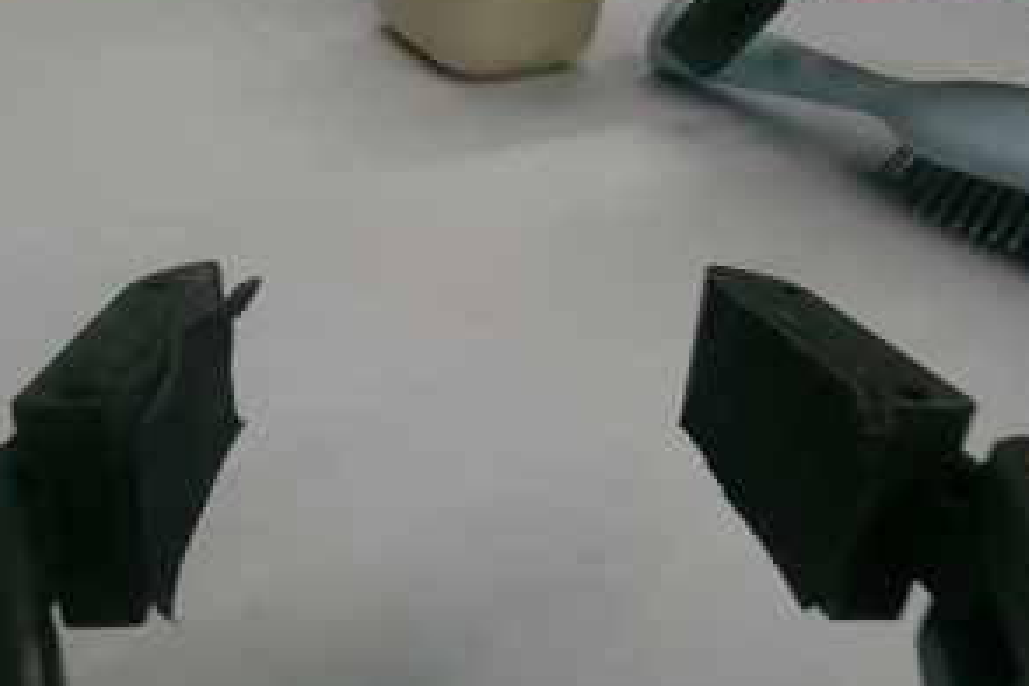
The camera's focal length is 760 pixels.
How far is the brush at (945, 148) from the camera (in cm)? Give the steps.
Physical size ≈ 4.9 cm
Edge pixels: (929, 221), (961, 81)
Size in the image = sqrt((961 - 929)^2 + (221 - 81)^2) = 144 px
Distance = focal length * physical size / size in the image = 760 * 4.9 / 144 = 25.9 cm
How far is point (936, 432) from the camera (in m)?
0.074
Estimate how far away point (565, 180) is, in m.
0.268
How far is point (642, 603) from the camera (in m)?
0.150
